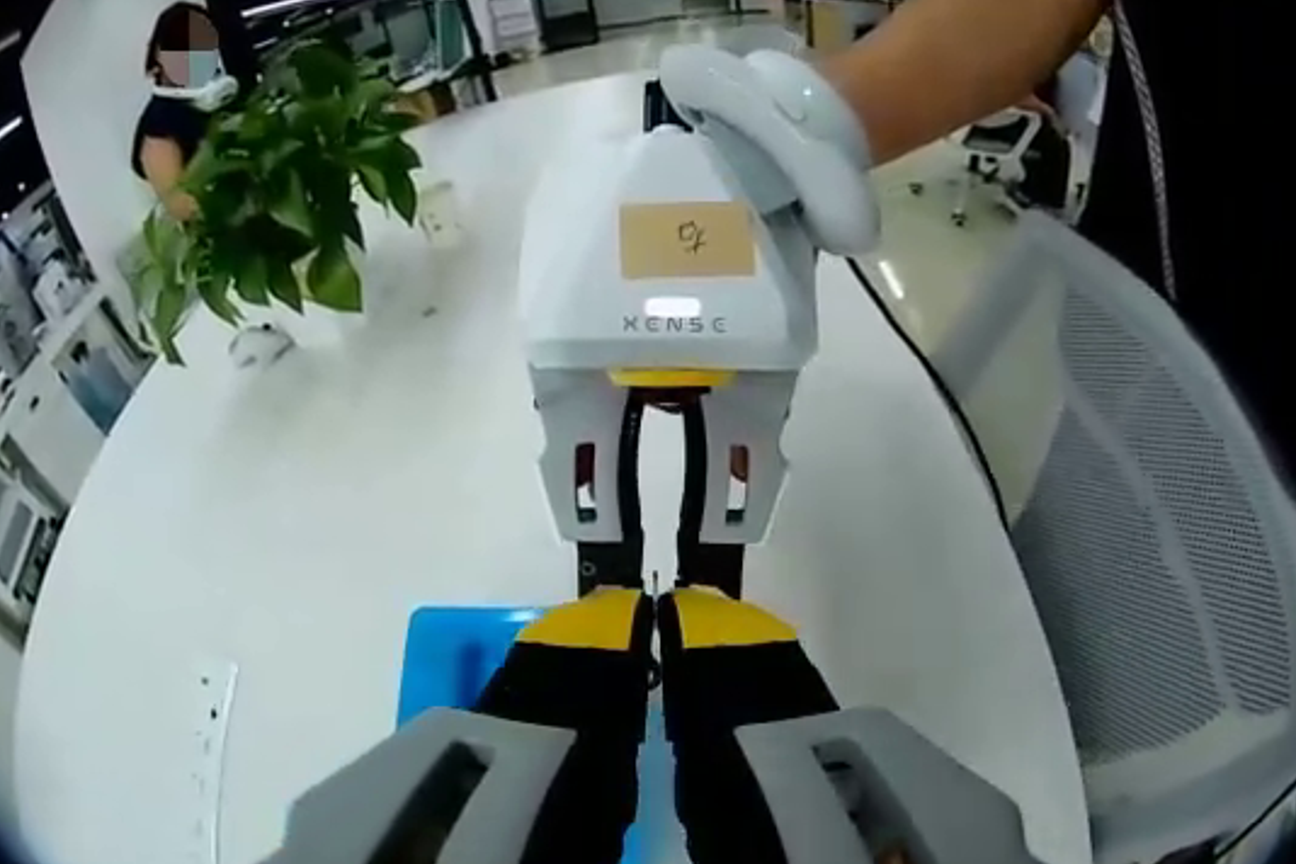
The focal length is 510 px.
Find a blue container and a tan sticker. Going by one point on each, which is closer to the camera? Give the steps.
Blue container: pixel (455, 649), depth: about 25.9 cm
Tan sticker: pixel (666, 236), depth: about 9.7 cm
Comparison: 9.7 < 25.9
Closer to the camera: tan sticker
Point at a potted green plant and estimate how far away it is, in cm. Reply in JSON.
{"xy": [282, 168], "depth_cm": 34.2}
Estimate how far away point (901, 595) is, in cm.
26.0
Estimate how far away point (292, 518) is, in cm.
35.9
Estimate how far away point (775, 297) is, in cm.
9.5
